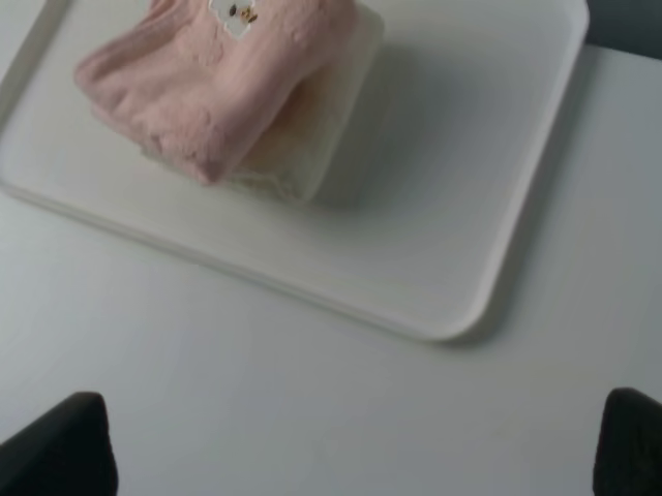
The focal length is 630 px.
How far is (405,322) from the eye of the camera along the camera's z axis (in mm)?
383

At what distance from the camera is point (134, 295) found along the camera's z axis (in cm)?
41.3

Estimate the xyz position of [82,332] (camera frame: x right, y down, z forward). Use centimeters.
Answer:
(-16.3, 5.3, 41.1)

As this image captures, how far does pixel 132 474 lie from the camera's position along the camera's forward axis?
15.09 inches

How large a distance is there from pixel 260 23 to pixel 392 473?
10.39 inches

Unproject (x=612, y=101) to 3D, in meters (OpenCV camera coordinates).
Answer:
(0.176, -0.094, 0.401)

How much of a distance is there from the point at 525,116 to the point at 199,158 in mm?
210

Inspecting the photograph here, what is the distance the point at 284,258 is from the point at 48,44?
249 millimetres

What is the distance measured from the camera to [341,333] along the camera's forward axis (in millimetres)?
388

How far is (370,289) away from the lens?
0.392m

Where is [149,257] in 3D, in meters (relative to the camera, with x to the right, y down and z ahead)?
(-0.122, 0.005, 0.419)

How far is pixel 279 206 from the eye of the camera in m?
0.415

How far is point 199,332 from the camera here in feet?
1.314

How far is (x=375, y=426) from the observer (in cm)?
37.0

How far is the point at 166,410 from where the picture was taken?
1.281 feet

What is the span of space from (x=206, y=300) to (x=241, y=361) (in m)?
0.046

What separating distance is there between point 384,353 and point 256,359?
3.13 inches

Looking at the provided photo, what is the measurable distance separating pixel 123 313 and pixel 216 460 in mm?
112
